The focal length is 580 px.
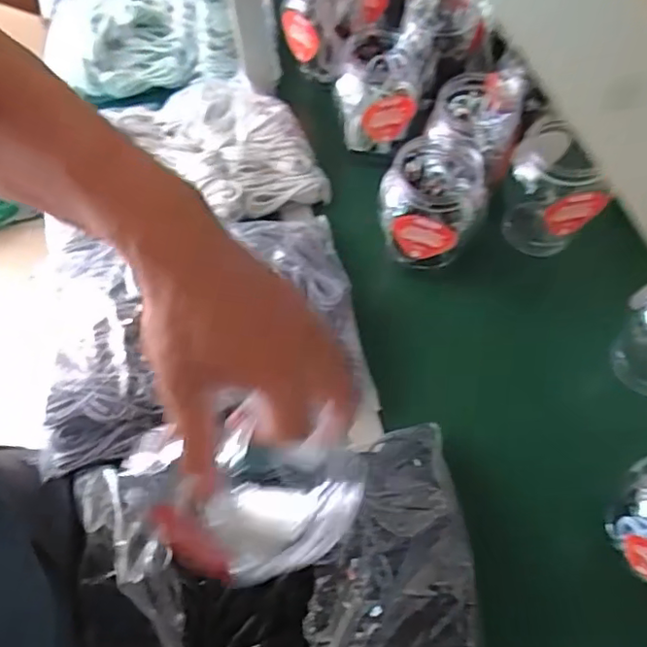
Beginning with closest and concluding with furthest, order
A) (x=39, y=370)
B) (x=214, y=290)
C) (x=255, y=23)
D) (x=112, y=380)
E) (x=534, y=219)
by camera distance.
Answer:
(x=214, y=290) → (x=112, y=380) → (x=534, y=219) → (x=255, y=23) → (x=39, y=370)

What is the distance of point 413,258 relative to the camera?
2.240 ft

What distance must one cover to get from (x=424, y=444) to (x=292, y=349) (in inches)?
11.67

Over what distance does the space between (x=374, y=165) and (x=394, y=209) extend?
0.169 m

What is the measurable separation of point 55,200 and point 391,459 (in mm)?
380

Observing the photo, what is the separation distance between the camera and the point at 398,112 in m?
0.739

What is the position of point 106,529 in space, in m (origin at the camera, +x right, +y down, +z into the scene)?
(-0.202, 0.192, 0.543)

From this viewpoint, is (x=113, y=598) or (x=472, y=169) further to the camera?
(x=472, y=169)

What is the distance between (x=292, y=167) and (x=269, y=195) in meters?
0.049

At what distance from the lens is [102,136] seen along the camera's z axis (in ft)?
1.030

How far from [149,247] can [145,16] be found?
798 mm

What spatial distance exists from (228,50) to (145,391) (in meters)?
0.549

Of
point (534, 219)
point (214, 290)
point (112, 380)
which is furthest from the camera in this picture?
point (534, 219)

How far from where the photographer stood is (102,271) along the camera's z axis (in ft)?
2.190

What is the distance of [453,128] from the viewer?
0.660 meters

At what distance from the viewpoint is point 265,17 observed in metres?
0.892

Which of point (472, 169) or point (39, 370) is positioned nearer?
point (472, 169)

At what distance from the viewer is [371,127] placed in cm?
75.9

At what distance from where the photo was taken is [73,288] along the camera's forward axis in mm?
665

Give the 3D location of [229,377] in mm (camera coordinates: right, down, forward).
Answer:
(-51, 29, 317)

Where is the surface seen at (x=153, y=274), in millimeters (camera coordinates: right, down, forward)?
(-88, -25, 302)

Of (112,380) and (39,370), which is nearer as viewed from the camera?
(112,380)

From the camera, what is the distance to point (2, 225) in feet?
5.452
